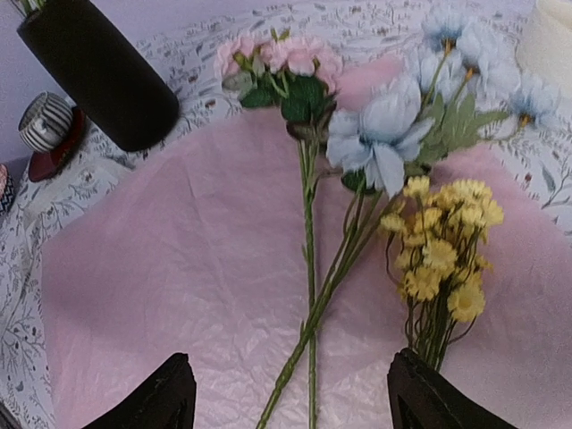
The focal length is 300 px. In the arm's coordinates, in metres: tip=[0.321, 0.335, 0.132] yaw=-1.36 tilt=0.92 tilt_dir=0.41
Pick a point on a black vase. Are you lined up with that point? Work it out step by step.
Black vase: at (102, 71)
Spot straight below the gripper: (335, 358)
Error right in the picture ≈ -0.187 m
Error up in the picture ≈ 0.240 m
Picture right, in the arm's axes = (cos(yaw), sin(yaw)) = (cos(-1.36), sin(-1.36)) = (0.209, -0.978)
Picture up, in the arm's axes = (-sin(yaw), cos(yaw)) = (0.978, 0.209)
Move = error right * picture right + error up * picture up = -0.187 * (0.209, -0.978) + 0.240 * (0.978, 0.209) = (0.196, 0.233) m
Target = tip + move = (0.321, 0.335) + (0.196, 0.233) = (0.517, 0.568) m
Distance to move = sqrt(0.196^2 + 0.233^2) = 0.304 m
Lined up (within 0.02 m)? 0.304 >= 0.02, so no
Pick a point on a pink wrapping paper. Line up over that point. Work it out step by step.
Pink wrapping paper: at (185, 264)
Spot straight below the gripper: (335, 358)
Error right in the picture ≈ -0.128 m
Error up in the picture ≈ 0.081 m
Picture right, in the arm's axes = (cos(yaw), sin(yaw)) = (cos(-1.36), sin(-1.36)) = (0.209, -0.978)
Picture up, in the arm's axes = (-sin(yaw), cos(yaw)) = (0.978, 0.209)
Move = error right * picture right + error up * picture up = -0.128 * (0.209, -0.978) + 0.081 * (0.978, 0.209) = (0.052, 0.142) m
Target = tip + move = (0.321, 0.335) + (0.052, 0.142) = (0.373, 0.477) m
Distance to move = sqrt(0.052^2 + 0.142^2) = 0.151 m
Lined up to begin with (within 0.02 m)? 0.151 >= 0.02, so no
